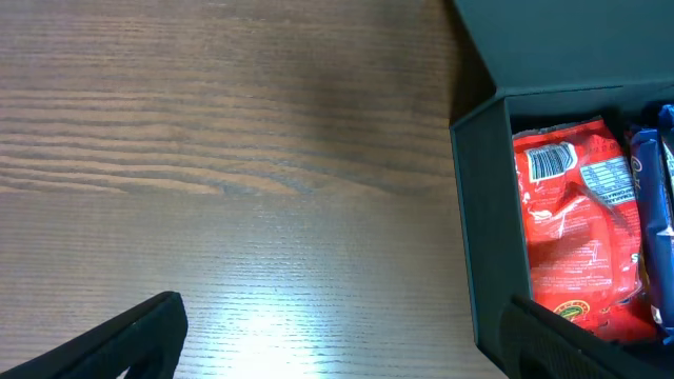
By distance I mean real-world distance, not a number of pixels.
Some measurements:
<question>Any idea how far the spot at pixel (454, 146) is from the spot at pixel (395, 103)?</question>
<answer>0.059 m.</answer>
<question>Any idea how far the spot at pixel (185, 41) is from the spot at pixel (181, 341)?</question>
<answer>0.253 m.</answer>
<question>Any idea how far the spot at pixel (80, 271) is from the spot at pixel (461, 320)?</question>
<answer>0.301 m.</answer>
